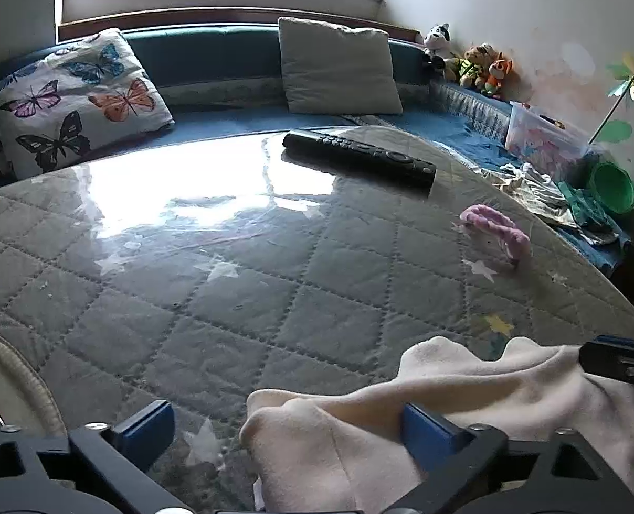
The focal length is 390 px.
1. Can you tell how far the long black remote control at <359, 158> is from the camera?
402 millimetres.
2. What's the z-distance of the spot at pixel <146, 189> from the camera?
318 millimetres.
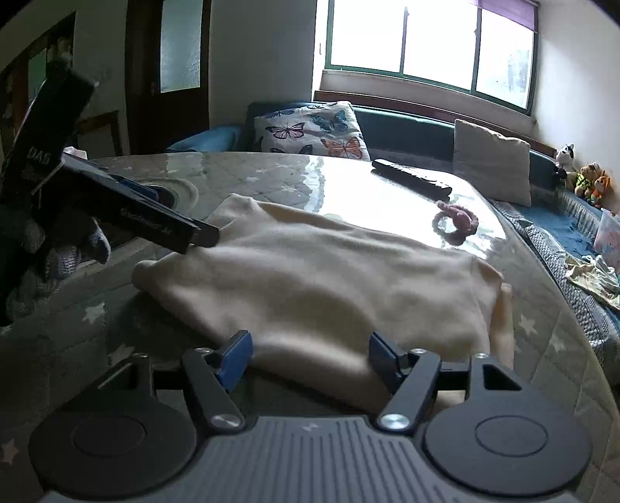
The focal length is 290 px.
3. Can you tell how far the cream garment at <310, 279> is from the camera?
198 millimetres.
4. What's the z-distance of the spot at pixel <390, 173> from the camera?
500 millimetres.
